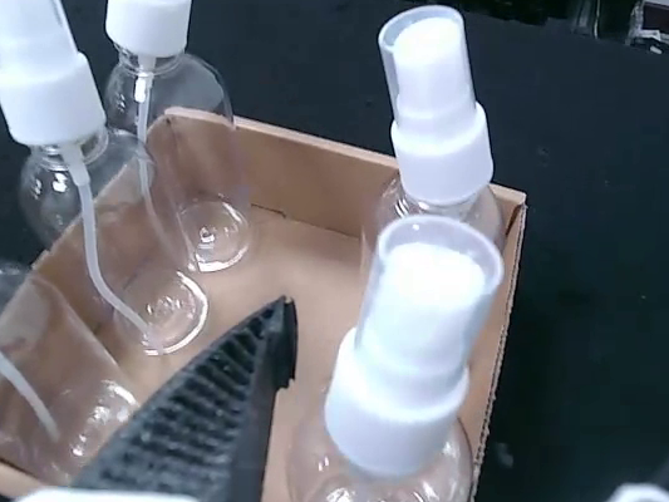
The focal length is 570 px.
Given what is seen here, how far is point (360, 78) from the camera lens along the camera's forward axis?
1.113 ft

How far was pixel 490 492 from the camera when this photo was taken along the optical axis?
0.205 meters

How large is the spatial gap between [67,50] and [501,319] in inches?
6.18

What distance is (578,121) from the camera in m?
0.314

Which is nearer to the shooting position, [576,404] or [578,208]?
[576,404]

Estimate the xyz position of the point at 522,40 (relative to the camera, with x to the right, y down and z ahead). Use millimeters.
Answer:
(119, -133, 357)

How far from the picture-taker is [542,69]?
34.0 cm

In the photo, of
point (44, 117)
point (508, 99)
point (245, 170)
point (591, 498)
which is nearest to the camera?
point (44, 117)

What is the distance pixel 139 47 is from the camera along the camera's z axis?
0.173 meters

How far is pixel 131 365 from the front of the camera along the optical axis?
234 millimetres

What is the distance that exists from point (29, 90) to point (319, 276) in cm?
14.4

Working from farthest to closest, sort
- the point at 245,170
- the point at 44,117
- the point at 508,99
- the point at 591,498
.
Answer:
1. the point at 508,99
2. the point at 245,170
3. the point at 591,498
4. the point at 44,117

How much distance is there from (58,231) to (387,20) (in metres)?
0.273

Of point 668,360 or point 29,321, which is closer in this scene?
point 29,321

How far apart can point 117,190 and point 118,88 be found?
0.037 m

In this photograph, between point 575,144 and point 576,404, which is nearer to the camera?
point 576,404

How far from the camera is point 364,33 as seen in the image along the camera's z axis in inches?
14.39

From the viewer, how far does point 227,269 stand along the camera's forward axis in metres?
0.259

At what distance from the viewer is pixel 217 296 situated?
0.824 feet

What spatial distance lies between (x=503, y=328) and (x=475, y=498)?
0.062 m

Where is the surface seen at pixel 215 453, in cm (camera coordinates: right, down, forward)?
(-1.9, 3.2, 9.1)

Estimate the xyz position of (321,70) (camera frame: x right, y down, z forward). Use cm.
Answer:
(-0.8, -10.9, 34.5)

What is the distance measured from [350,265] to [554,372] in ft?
0.316
